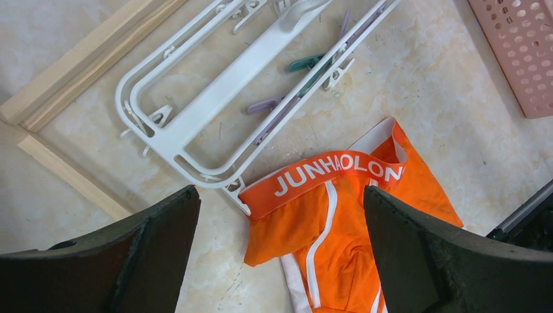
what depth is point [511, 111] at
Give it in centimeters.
42.5cm
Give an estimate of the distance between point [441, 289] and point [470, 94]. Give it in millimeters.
419mm
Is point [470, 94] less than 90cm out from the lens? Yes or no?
yes
